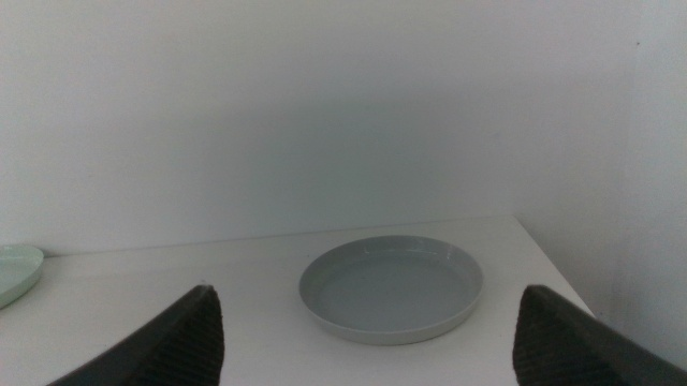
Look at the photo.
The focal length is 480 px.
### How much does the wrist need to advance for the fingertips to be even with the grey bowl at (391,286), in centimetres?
Roughly 34.6 cm

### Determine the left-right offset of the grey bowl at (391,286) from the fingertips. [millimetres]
Right: 45 mm

